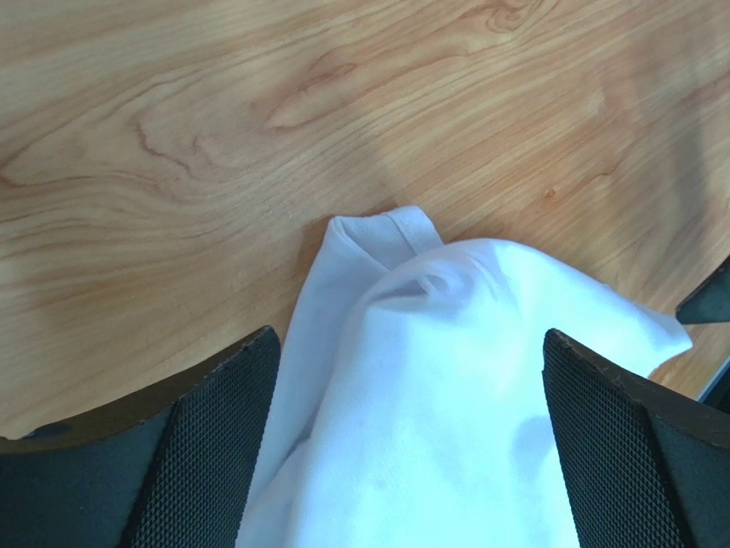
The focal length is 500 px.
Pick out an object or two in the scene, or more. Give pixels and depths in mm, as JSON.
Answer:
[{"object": "white cloth", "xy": [455, 388], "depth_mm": 223}]

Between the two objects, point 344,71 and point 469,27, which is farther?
point 469,27

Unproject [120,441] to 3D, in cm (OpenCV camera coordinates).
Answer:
(-3.5, 2.4, 7.3)

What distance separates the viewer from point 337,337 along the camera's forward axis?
20.9cm

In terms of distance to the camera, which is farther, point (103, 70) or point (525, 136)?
point (525, 136)

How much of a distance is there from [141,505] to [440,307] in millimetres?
152

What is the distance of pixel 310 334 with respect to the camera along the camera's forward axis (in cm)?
20.7

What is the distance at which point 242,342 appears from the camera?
13.3 cm

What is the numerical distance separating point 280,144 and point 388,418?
4.64 inches

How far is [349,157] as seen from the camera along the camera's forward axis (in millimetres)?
210

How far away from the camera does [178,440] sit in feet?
0.292

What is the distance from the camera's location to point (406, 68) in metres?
0.218

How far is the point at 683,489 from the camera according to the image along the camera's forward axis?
0.221ft

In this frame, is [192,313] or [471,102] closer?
[192,313]

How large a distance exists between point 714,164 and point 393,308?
33.6 centimetres

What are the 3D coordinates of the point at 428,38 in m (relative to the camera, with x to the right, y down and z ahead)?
(0.029, -0.106, 0.221)

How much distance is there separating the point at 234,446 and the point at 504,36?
0.228 m

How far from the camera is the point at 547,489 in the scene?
0.824 feet
